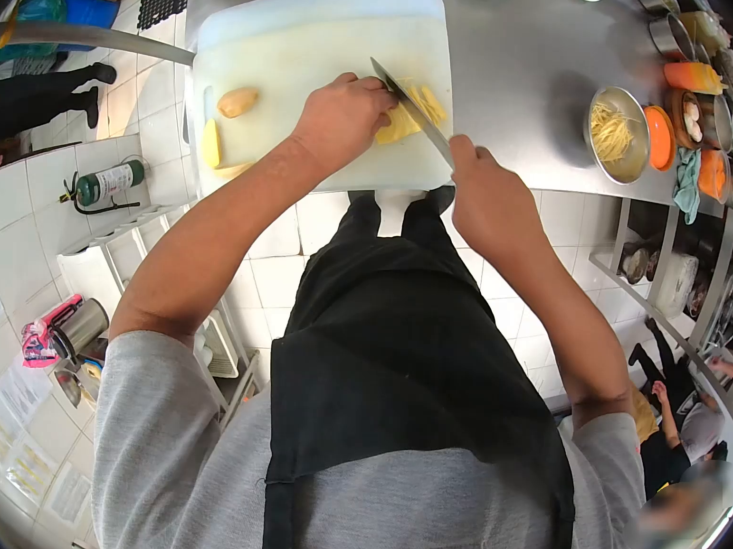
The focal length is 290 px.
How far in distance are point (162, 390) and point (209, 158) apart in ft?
1.12

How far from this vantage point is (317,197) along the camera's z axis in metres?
1.27

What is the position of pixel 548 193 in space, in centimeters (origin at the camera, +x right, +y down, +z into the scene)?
(89.5, -38.9, 118.7)

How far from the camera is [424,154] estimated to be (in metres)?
0.39

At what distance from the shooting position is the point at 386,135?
1.189 feet

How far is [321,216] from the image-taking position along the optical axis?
4.220ft

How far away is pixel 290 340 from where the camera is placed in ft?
0.78

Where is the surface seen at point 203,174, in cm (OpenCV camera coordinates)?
(-25.7, -15.8, 38.9)

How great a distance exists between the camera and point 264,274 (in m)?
1.46

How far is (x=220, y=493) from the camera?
12.4cm

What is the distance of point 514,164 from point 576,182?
14.1cm

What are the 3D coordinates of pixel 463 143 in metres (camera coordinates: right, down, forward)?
(0.101, -0.136, 0.269)

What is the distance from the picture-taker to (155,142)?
3.840ft

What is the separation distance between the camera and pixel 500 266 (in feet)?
0.83

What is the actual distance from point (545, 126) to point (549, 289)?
0.34 m
